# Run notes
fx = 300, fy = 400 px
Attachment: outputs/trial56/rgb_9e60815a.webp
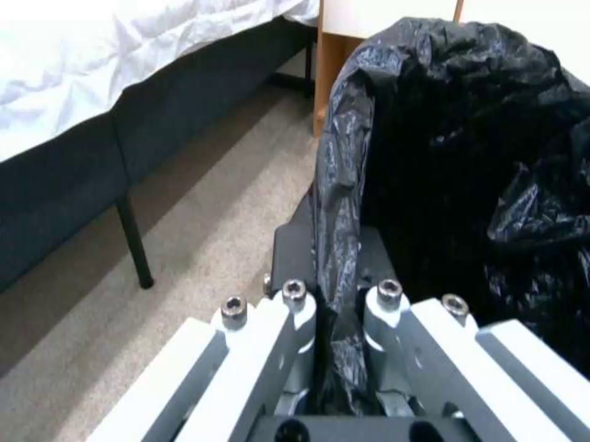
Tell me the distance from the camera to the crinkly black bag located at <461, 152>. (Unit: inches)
about 7 inches

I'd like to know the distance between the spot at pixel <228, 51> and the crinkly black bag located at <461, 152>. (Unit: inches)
about 25 inches

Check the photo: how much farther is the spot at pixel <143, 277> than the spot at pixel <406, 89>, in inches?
about 19 inches

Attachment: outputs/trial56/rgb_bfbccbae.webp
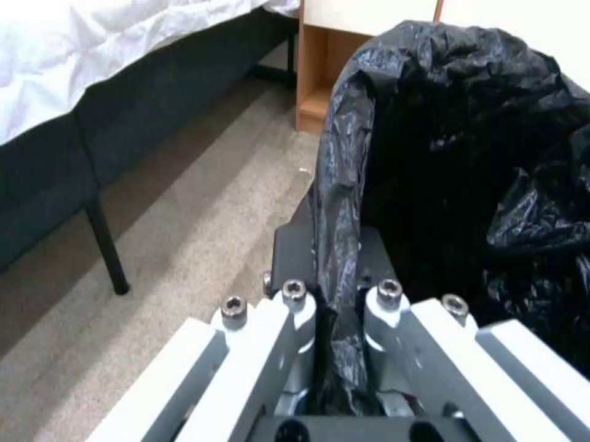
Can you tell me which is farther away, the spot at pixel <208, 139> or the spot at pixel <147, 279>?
the spot at pixel <208, 139>

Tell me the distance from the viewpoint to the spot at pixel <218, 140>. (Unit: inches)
about 40 inches

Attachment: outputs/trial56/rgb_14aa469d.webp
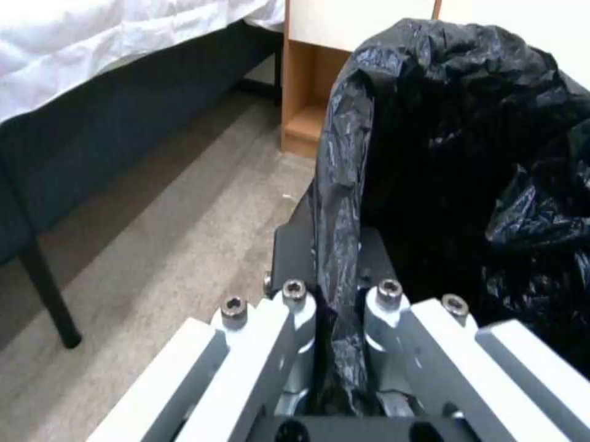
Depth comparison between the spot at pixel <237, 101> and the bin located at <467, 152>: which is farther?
the spot at pixel <237, 101>

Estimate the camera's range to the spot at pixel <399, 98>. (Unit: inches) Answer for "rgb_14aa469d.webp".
about 6 inches

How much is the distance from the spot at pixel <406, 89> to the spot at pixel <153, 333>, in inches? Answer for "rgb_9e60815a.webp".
about 23 inches

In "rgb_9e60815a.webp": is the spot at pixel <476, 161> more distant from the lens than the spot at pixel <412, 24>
yep

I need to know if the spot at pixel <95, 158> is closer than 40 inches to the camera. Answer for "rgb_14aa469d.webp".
yep

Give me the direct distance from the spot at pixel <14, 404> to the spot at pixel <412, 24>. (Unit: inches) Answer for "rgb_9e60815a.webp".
about 27 inches

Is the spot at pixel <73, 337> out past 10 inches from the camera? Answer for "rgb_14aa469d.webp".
yep

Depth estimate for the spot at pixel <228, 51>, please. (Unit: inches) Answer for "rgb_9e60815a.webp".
about 28 inches

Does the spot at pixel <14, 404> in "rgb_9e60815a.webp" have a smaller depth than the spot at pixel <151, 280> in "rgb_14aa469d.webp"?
yep

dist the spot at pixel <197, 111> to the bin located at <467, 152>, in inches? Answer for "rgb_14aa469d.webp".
about 26 inches

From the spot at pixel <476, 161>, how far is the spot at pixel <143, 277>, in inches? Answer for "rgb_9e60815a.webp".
about 25 inches

